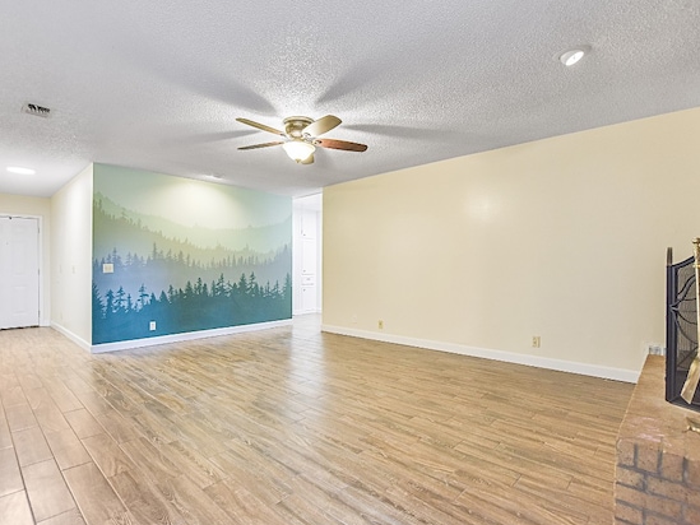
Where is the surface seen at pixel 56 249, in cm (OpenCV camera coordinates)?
(-525, -24, 643)

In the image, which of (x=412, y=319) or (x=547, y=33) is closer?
(x=547, y=33)

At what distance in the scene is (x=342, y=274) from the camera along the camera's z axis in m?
6.23

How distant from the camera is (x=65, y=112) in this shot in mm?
3145

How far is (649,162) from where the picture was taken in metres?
3.57

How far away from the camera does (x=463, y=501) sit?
183 centimetres

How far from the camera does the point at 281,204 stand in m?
7.03

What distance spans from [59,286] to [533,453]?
7.38 metres

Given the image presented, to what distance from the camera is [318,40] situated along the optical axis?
2.20 m

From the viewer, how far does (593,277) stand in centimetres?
387

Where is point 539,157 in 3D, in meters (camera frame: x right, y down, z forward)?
(2.09, -1.16, 4.18)

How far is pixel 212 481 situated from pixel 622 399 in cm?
327

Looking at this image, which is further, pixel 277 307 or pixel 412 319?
pixel 277 307

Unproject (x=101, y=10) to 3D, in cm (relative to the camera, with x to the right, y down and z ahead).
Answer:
(-131, -132, 190)

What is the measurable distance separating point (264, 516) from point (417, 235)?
411 cm

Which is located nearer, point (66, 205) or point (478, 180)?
point (478, 180)

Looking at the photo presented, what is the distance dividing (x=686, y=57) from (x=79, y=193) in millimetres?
6693

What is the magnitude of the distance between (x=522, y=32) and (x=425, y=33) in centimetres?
56

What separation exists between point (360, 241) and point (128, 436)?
419 centimetres

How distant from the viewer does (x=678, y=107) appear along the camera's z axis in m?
3.33

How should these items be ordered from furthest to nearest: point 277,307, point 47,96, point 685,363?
point 277,307, point 47,96, point 685,363

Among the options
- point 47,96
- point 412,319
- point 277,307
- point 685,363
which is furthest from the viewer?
point 277,307

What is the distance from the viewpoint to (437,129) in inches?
148
